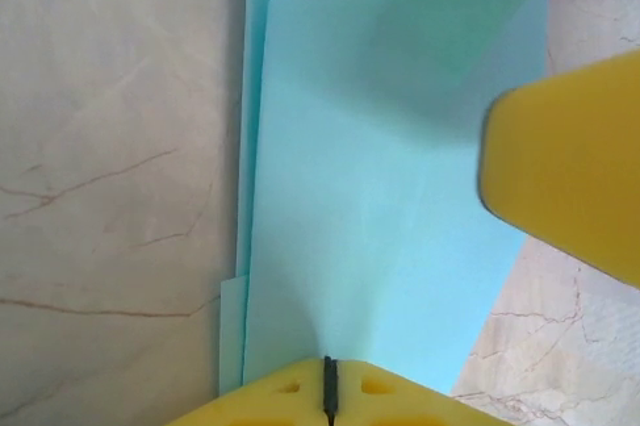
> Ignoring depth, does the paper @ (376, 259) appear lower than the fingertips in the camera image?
no
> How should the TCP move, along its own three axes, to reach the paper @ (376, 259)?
0.9 cm right, then 1.7 cm up, then 1.6 cm forward
